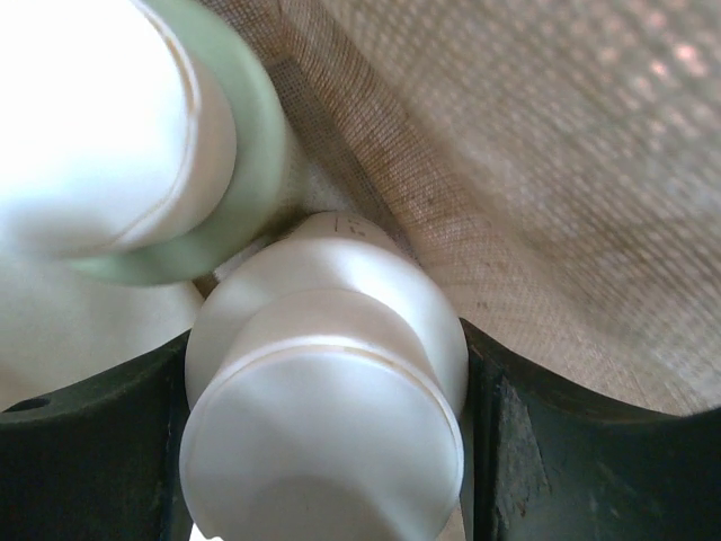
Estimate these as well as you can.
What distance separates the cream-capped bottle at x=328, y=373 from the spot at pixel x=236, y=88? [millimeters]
~63 millimeters.
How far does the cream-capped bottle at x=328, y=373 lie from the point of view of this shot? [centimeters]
~7.4 centimeters.
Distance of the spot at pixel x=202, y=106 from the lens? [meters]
~0.071 meters.
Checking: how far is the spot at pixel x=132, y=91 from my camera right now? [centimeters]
~6.7 centimeters.
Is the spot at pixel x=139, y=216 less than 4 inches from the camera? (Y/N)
Y.
